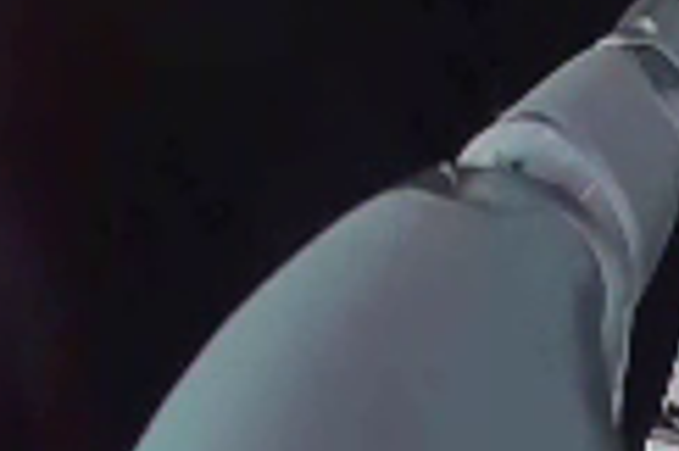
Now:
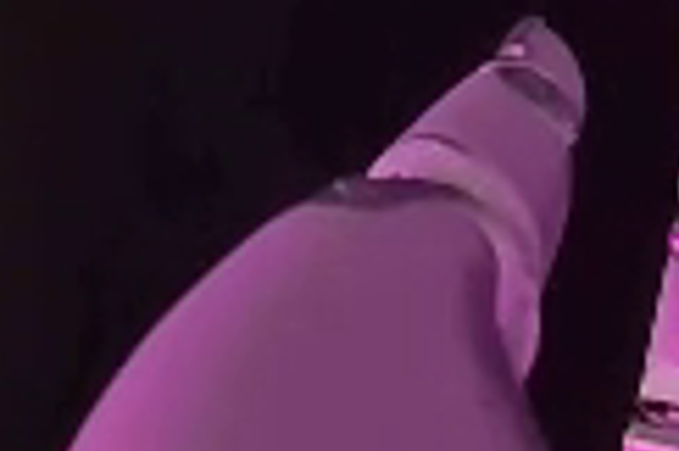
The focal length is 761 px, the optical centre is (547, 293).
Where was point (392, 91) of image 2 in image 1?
[508, 82]
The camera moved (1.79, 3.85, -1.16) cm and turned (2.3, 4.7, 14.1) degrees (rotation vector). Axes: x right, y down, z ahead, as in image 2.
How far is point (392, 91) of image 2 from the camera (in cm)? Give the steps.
Match in image 1: (508, 82)
Lens distortion: too large to triangulate
Depth by eye ≈ 59.1 cm
